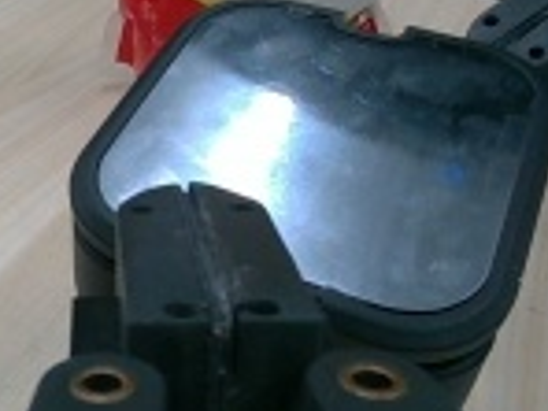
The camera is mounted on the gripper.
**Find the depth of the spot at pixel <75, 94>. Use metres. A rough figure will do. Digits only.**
0.34

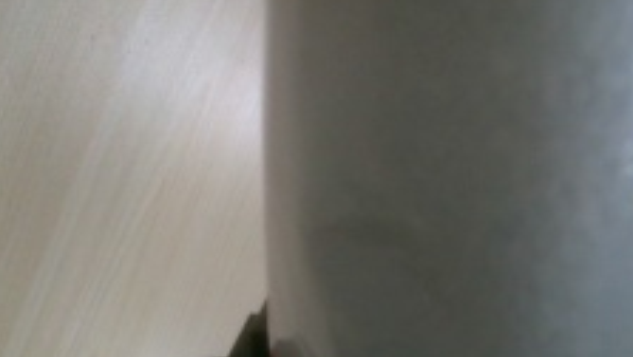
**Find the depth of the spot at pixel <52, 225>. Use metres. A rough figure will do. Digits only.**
0.27

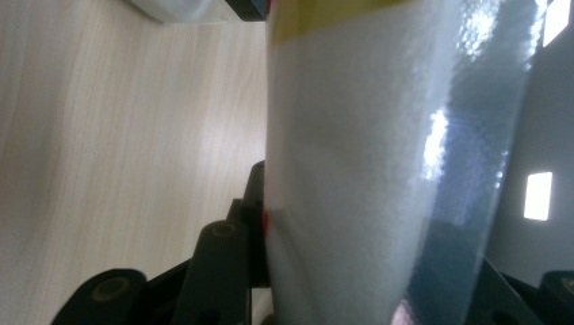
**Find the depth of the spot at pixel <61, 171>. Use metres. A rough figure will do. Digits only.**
0.16

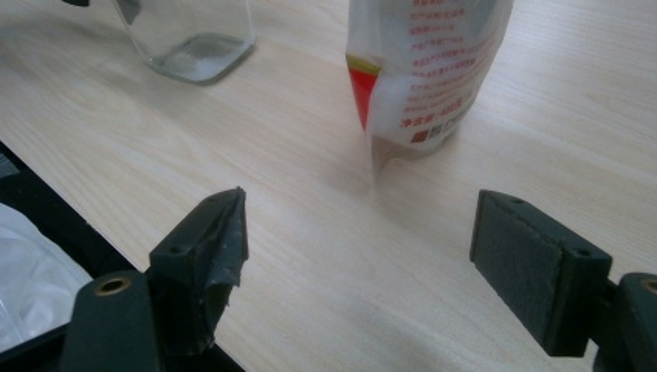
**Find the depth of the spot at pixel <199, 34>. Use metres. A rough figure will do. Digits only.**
0.30

